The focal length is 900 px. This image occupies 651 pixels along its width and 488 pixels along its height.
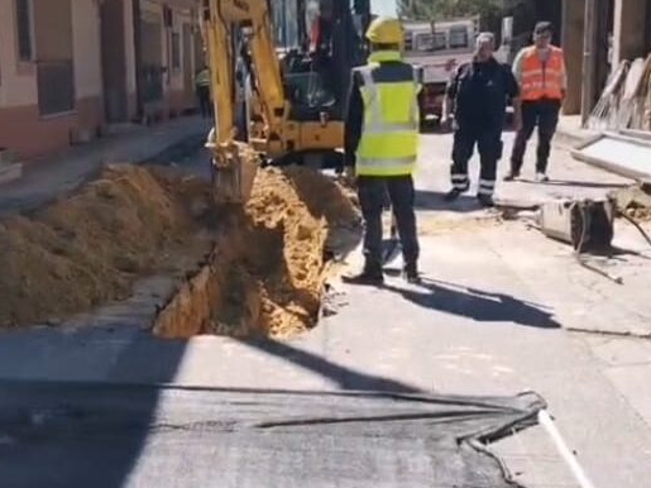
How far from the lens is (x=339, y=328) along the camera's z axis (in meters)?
6.00

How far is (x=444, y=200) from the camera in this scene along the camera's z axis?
1130 cm

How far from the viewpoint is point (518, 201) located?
10.9m

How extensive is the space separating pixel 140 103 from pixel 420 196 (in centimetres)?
1385

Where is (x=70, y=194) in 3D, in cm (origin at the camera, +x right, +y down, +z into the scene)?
(-269, -53, 957)

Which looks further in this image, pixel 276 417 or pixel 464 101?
pixel 464 101

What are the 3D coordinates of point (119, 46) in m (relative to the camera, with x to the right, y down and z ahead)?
(-5.08, -4.88, 22.34)

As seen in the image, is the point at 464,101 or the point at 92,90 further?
the point at 92,90

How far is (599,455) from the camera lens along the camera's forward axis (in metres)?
4.02

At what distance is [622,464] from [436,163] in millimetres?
11789

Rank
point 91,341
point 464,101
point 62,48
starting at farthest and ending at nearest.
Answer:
point 62,48, point 464,101, point 91,341

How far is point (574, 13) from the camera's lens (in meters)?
24.2

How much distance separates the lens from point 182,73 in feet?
101

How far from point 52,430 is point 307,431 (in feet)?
4.00

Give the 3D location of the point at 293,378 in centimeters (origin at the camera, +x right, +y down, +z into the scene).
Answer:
(-18, 75, 503)

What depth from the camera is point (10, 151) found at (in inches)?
551

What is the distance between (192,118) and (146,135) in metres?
8.28

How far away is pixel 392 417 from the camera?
4.39 meters

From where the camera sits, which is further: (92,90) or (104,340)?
(92,90)

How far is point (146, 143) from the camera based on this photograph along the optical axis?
61.8ft

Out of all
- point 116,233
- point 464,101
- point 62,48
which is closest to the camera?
point 116,233

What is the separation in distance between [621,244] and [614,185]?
164 inches

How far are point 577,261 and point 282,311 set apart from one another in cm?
266
